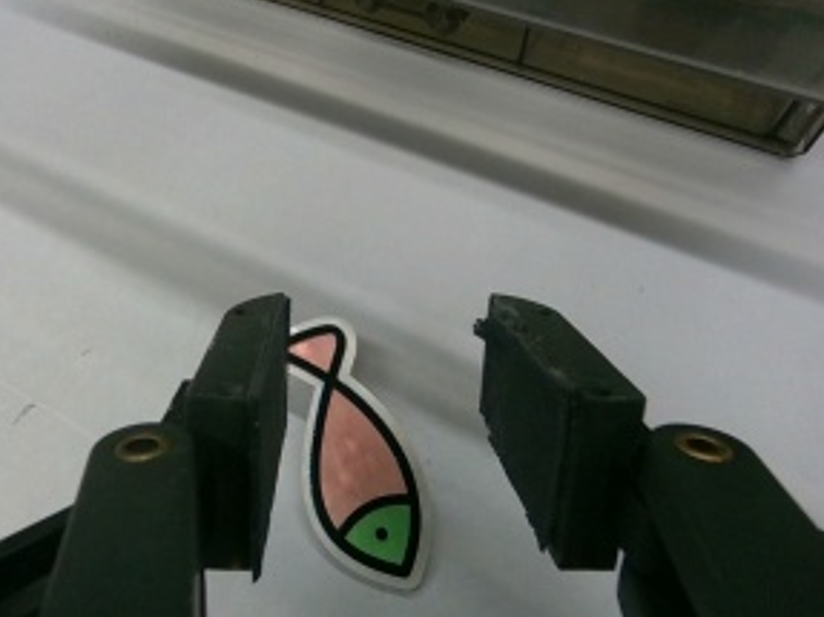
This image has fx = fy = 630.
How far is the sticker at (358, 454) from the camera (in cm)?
13.9
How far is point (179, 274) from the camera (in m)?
0.162
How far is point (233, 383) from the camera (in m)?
0.072
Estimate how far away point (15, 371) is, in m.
0.149
